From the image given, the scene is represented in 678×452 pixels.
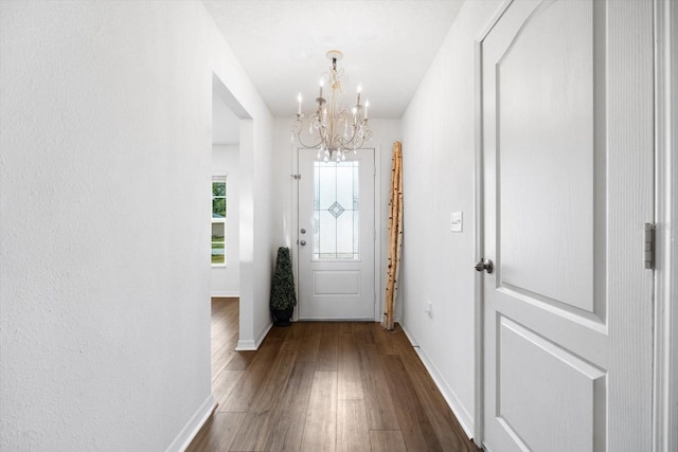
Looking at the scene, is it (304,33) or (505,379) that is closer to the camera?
(505,379)

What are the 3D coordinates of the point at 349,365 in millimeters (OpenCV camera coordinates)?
(81, 1132, 2689)

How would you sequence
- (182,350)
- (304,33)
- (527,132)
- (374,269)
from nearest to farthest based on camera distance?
(527,132)
(182,350)
(304,33)
(374,269)

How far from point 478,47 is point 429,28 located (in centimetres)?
61

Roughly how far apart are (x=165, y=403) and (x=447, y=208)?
6.28 ft

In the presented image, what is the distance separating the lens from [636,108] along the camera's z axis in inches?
32.1

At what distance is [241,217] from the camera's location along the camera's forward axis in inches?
125

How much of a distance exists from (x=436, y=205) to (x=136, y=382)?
6.80 ft

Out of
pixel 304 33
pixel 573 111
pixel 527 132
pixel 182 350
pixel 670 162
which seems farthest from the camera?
pixel 304 33

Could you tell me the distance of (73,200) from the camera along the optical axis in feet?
3.26

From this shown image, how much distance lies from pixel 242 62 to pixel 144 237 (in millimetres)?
1865

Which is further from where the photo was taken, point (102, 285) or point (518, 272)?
point (518, 272)

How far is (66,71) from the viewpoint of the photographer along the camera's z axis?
0.96 metres

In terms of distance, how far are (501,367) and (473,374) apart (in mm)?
283

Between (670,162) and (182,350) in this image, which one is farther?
(182,350)

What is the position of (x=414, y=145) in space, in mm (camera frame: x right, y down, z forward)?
(741, -788, 3252)

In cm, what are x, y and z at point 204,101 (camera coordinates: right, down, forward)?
(-80, -75, 198)

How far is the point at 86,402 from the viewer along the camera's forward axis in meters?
1.04

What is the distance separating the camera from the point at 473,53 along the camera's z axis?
1771mm

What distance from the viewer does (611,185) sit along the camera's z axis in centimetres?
89

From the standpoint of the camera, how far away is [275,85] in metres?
3.06

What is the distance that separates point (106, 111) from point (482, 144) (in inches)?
63.3

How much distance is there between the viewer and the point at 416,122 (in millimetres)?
3162
